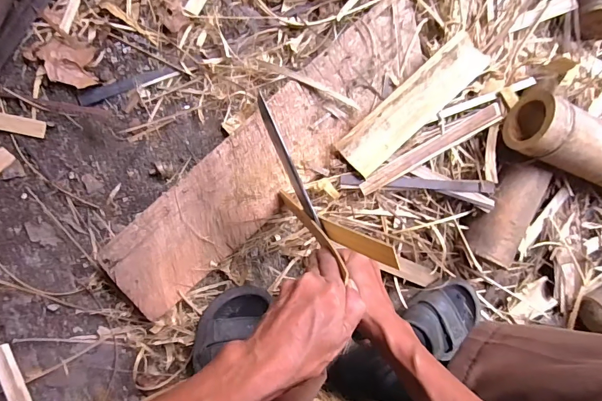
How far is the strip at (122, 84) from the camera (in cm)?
54.3
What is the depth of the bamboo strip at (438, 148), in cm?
56.2
